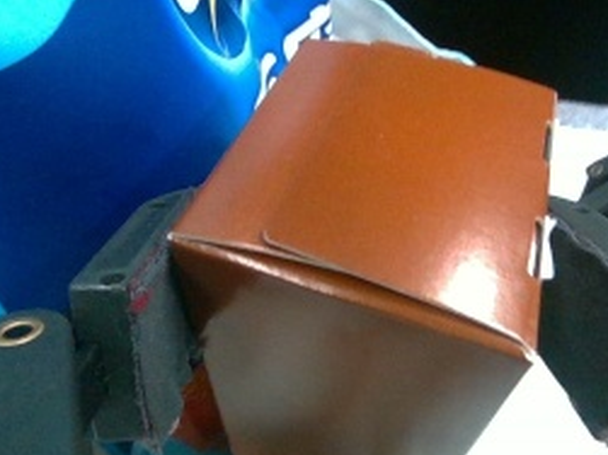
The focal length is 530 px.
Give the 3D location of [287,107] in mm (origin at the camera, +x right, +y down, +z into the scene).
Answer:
(-3, -21, 92)

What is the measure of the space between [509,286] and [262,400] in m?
0.05

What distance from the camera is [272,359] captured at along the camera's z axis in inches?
3.34

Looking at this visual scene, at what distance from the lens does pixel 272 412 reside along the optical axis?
0.325 ft

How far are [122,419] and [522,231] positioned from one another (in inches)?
2.43

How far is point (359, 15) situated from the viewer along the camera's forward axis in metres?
0.22

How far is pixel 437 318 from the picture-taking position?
0.07 m

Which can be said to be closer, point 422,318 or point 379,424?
point 422,318

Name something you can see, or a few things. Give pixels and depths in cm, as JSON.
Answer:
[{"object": "slick blue pouch", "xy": [20, 102], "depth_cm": 7.1}, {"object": "glossy brown carton", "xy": [381, 197], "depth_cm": 7.7}]

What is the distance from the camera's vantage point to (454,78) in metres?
0.10

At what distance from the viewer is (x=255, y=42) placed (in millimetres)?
142

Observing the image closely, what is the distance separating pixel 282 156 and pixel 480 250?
0.03 metres

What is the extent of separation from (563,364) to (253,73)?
0.321 ft

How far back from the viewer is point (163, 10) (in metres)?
0.09

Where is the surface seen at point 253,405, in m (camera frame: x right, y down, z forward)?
(-0.009, 0.033, 0.100)

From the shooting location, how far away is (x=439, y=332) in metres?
0.07
